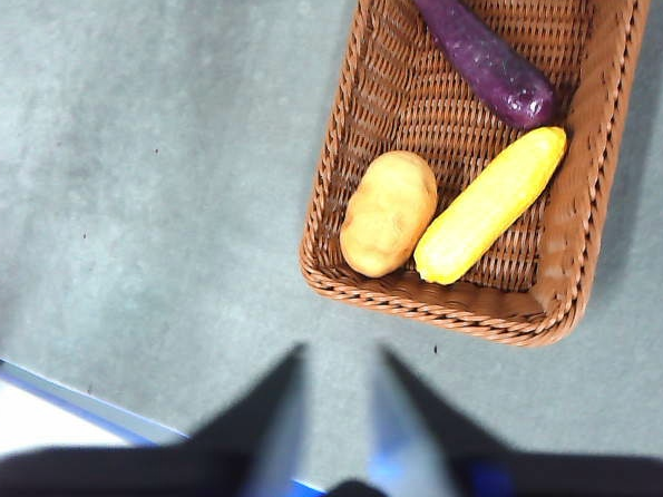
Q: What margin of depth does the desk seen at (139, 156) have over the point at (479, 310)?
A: 207 mm
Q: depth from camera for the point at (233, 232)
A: 468 mm
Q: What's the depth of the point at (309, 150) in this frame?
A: 450 mm
